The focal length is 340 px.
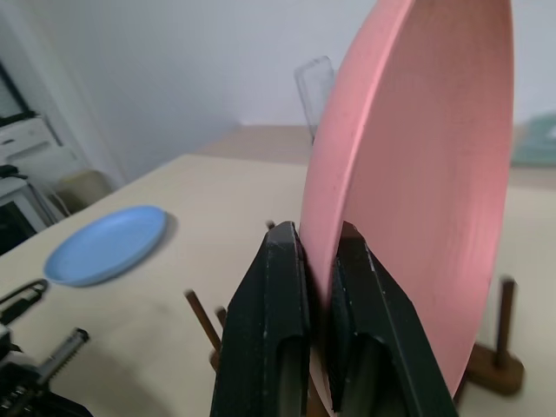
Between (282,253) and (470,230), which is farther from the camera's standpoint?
(470,230)

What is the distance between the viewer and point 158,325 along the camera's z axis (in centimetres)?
37.3

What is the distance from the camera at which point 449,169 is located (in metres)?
0.184

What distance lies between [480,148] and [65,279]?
0.556 meters

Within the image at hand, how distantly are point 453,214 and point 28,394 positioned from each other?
0.292 metres

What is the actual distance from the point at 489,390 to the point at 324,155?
0.803 feet

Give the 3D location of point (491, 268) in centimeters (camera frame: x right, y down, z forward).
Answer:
(12.6, 3.5, 19.7)

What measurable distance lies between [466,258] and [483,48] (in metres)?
0.112

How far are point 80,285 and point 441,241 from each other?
48.6 centimetres

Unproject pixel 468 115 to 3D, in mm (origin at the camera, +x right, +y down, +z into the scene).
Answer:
(102, -48, 178)

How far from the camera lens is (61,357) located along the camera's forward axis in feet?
0.820

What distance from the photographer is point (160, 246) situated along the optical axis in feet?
1.739

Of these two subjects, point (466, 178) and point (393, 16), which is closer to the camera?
point (393, 16)

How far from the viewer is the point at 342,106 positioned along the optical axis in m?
0.072

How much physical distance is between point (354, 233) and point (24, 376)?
0.863ft

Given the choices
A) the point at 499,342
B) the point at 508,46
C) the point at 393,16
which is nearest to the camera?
the point at 393,16

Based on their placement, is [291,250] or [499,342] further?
[499,342]

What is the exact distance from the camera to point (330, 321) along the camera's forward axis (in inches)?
2.59

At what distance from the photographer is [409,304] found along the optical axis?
0.211 ft

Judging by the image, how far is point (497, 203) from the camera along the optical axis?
19.8 centimetres

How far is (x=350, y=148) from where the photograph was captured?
66 mm

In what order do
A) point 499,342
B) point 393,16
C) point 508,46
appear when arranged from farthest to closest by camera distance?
point 499,342 → point 508,46 → point 393,16

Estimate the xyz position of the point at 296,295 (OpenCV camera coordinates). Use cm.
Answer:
(0.4, 1.6, 6.2)
